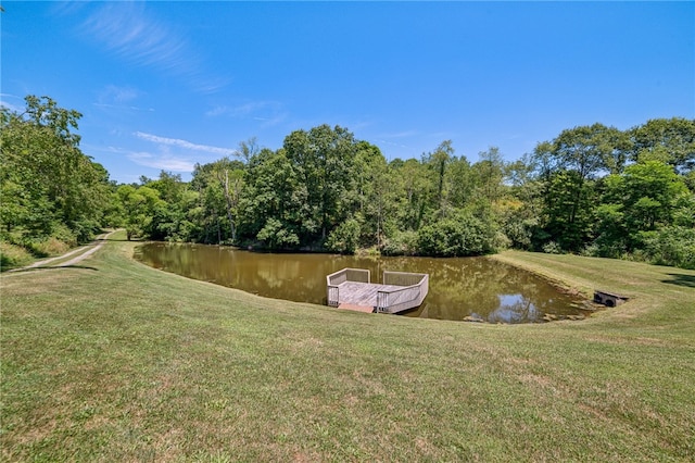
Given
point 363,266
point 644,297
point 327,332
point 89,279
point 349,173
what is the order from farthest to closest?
point 349,173 > point 363,266 > point 644,297 > point 89,279 > point 327,332

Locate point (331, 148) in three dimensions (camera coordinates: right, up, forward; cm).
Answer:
(-169, 893, 3134)

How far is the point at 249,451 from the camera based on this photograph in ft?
9.85

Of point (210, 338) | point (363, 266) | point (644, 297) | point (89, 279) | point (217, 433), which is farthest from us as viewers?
point (363, 266)

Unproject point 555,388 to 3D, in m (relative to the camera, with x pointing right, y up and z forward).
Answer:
(3.22, -2.43, 4.51)

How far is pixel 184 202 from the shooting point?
4300 centimetres

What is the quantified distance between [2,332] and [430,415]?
683 centimetres

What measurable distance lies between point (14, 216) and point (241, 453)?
14.4 metres

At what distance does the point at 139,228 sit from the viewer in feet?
137

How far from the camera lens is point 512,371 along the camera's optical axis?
510 cm

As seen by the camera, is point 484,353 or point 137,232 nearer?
point 484,353

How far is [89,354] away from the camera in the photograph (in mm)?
4422

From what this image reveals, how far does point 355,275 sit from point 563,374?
36.6ft

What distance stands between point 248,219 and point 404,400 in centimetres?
3329

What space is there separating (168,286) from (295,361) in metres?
8.78

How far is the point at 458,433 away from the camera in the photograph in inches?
136

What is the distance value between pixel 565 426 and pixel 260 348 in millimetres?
4702

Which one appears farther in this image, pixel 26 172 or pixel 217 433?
pixel 26 172

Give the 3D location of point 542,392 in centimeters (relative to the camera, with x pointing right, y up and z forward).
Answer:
(293, -242, 439)

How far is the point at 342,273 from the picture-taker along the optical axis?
15.2 meters

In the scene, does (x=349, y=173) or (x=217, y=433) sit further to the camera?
(x=349, y=173)

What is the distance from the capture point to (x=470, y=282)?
17.5 metres

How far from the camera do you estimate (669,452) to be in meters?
3.23
